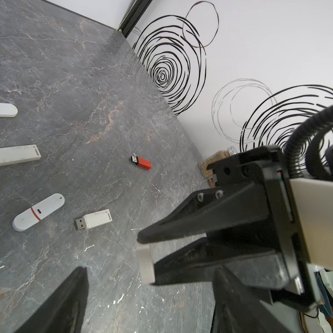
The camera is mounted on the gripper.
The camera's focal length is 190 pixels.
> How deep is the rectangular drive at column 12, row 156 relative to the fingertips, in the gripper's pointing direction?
roughly 14.0 cm
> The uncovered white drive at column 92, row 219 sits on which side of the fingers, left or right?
left
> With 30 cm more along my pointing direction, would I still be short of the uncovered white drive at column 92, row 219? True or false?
false
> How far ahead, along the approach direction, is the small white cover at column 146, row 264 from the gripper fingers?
roughly 0.8 cm
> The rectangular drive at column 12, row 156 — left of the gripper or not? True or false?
true
